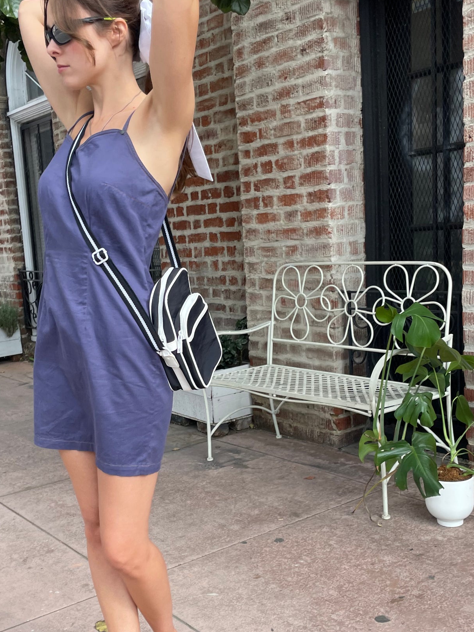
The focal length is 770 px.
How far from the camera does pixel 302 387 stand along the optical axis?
3954 mm

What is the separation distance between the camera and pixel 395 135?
4.25 m

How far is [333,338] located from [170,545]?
1656 millimetres

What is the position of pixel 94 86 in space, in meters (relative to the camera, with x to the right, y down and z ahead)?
(-0.35, -0.56, 1.89)

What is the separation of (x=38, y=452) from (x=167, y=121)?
3.31m

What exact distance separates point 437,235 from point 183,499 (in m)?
1.87

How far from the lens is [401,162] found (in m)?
4.23

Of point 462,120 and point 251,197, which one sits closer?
point 462,120

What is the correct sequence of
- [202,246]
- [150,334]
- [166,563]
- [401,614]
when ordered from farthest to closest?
[202,246] → [166,563] → [401,614] → [150,334]

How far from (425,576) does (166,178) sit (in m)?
1.80

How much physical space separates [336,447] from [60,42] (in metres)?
3.06

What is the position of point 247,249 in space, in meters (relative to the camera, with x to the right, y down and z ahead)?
(0.06, -0.41, 4.78)

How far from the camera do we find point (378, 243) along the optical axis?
4386mm

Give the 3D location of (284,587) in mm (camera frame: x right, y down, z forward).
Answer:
(170, 979, 2760)

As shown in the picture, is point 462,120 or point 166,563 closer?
point 166,563

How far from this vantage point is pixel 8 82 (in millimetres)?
7987

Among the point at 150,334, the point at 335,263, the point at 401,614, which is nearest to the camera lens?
the point at 150,334

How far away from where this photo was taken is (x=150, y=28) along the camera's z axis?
174 centimetres

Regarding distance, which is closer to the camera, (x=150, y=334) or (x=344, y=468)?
(x=150, y=334)

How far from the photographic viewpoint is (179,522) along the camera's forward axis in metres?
3.41

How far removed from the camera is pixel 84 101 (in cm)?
206

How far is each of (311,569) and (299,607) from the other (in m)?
0.29

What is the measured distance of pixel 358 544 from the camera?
10.1 ft
